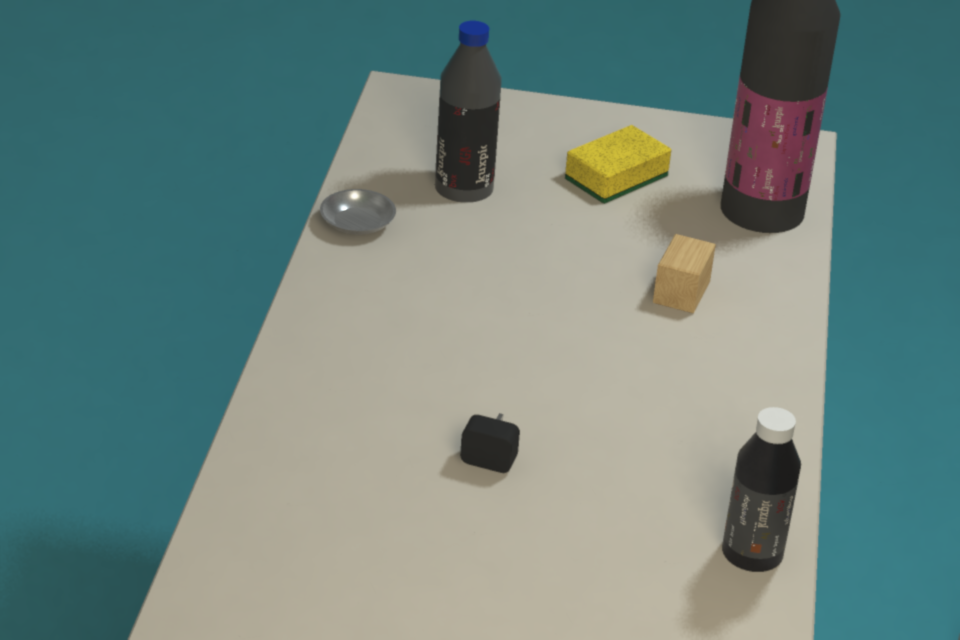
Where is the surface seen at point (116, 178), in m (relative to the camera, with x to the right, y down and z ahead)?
(-0.634, -0.247, 3.594)

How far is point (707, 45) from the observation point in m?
4.113

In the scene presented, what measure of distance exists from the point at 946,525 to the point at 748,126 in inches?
44.15

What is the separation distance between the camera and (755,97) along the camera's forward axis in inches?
80.01

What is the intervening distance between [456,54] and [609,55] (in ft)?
6.692

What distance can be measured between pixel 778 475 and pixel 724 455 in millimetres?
179

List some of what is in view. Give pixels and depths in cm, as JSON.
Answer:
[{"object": "block", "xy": [684, 273], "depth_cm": 196.6}, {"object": "sponge", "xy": [617, 164], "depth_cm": 213.6}]

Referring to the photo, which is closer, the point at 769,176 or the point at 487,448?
the point at 487,448

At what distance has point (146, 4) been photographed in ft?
13.503

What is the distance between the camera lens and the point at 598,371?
6.255 ft

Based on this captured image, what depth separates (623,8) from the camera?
4.221 m

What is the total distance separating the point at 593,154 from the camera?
215.0cm

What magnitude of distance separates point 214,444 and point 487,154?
47.9 cm

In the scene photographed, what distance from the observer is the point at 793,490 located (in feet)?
5.442

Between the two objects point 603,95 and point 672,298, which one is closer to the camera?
point 672,298

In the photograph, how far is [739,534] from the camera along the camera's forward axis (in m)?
1.683

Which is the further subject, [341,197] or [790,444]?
[341,197]

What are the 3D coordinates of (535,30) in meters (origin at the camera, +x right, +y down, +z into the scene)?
(0.111, -0.579, 4.122)
